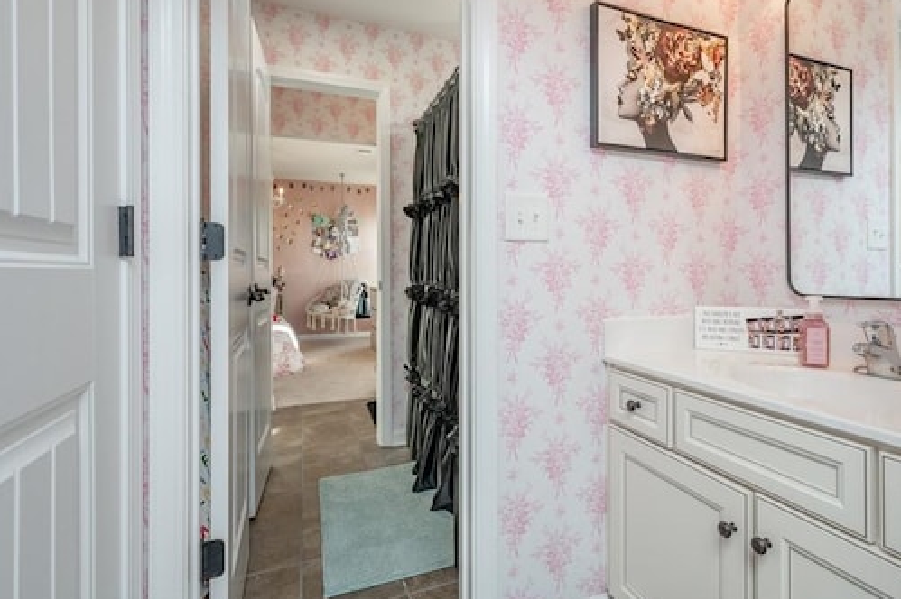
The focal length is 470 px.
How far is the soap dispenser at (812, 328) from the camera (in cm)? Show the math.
Edges: (814, 296), (814, 368)
Real span ≈ 19.2 cm
Apparent span = 368 − 296 = 72 px
Depth = focal length × real span / apparent span = 470 × 19.2 / 72 = 125.3 cm
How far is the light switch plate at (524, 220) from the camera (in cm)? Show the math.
Edges: (527, 193), (527, 241)
Real span ≈ 13.1 cm
Apparent span = 241 − 193 = 48 px
Depth = focal length × real span / apparent span = 470 × 13.1 / 48 = 128.3 cm
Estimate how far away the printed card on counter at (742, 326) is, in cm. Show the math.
Edges: (694, 328), (798, 331)
Real span ≈ 31.7 cm
Apparent span = √((798 − 694)² + (331 − 328)²) = 104 px
Depth = focal length × real span / apparent span = 470 × 31.7 / 104 = 143.3 cm
